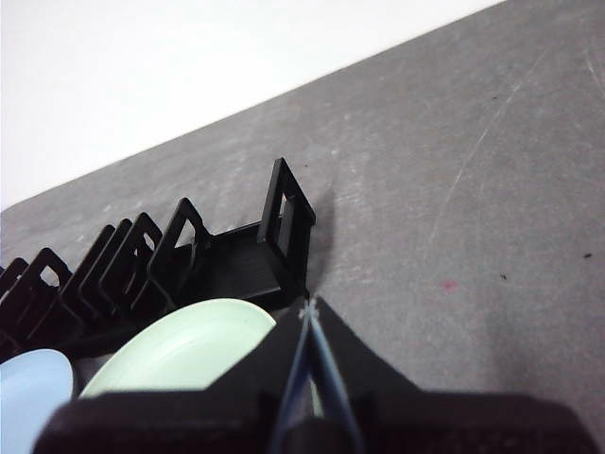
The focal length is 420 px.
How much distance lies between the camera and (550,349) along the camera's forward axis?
0.812 ft

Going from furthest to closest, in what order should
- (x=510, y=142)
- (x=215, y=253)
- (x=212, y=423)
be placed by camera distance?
1. (x=215, y=253)
2. (x=510, y=142)
3. (x=212, y=423)

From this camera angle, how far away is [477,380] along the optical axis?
25.2cm

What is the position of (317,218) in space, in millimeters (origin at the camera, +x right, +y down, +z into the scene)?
(7, -8, 442)

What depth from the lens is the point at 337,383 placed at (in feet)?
0.270

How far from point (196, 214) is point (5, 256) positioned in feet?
1.679

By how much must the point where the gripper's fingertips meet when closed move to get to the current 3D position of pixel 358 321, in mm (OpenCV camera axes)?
(37, 46, 188)

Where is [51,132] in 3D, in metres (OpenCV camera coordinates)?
(-0.522, -0.187, 0.864)

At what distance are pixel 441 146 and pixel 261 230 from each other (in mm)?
225

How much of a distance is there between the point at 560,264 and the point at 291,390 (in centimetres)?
25.9

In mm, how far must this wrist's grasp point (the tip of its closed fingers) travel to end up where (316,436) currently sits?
58

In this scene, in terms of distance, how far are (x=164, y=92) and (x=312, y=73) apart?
28.0 centimetres

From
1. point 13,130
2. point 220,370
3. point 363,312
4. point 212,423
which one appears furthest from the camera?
point 13,130

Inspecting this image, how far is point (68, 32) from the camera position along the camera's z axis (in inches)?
29.06

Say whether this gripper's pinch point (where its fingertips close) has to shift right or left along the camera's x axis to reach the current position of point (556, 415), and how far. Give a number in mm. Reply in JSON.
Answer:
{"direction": "right", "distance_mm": 31}

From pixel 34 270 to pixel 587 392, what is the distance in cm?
52.7

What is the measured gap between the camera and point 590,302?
0.257m

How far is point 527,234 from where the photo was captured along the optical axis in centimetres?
31.3

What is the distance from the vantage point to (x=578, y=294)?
0.264 m

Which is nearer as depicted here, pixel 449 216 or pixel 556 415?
pixel 556 415

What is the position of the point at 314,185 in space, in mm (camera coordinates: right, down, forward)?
(5, -46, 493)

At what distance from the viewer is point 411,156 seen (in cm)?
45.0

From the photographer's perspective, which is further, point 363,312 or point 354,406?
point 363,312

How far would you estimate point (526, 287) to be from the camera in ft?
0.927

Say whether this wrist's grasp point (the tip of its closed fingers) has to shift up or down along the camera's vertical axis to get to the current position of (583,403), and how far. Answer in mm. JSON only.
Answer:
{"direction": "down", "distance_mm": 66}

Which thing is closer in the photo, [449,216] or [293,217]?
[449,216]

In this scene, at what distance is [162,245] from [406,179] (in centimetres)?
24.2
